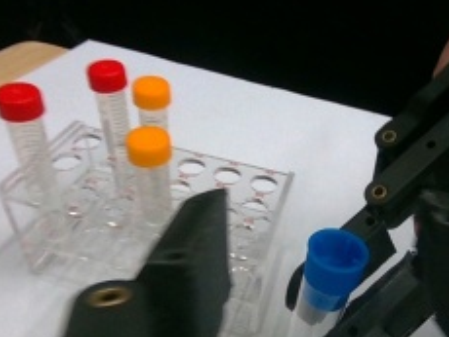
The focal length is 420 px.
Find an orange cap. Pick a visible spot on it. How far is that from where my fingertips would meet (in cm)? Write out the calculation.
Where the fingertips would meet: pixel (324, 233), depth ≈ 11.2 cm
Orange cap: pixel (149, 139), depth ≈ 19.7 cm
Forward = object depth - fingertip depth = 19.7 - 11.2 = 8.5 cm
Right of the fingertips ≈ -7.3 cm
Down from the fingertips ≈ -3.9 cm
Distance = √(forward² + right² + down²) = √(8.5² + (-7.3)² + (-3.9)²) = 11.9 cm
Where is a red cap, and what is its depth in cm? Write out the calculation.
Position in the image: (18, 102)
Edges: (19, 82), (19, 121)
Span in the image = 121 - 82 = 39 px
Actual span ≈ 2.0 cm
Distance = focal length · actual span / span in the image = 420 · 2.0 / 39 = 21.5 cm
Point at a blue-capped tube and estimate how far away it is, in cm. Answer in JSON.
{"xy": [338, 252], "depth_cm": 11.4}
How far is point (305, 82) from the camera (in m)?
1.01
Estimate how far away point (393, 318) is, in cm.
12.4
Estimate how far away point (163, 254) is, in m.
0.08
